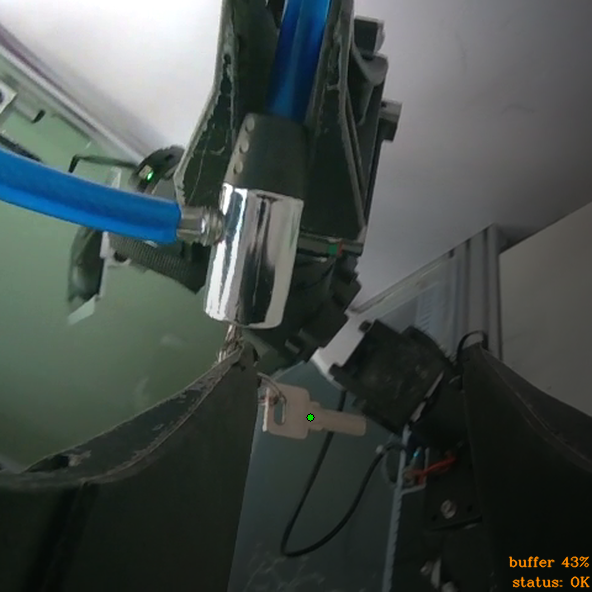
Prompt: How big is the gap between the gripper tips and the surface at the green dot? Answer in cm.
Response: 5.0cm

